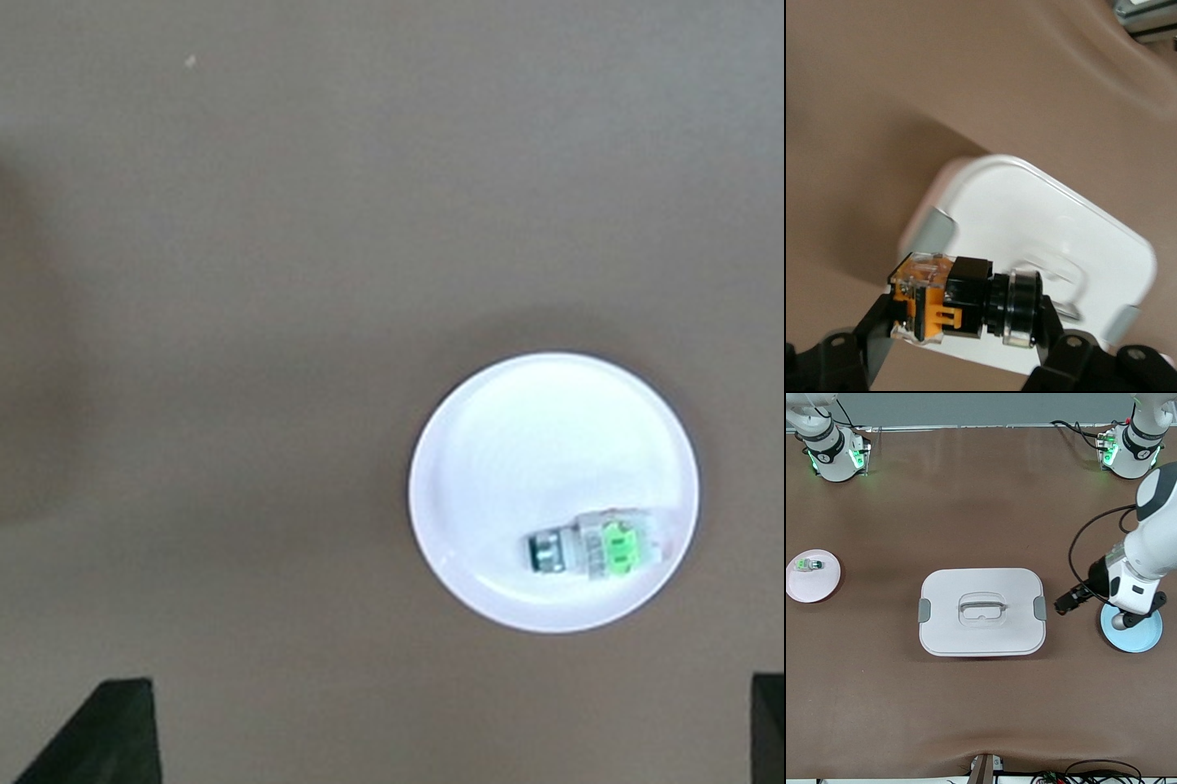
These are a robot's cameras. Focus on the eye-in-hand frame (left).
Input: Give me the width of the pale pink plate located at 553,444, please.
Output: 7.3 inches.
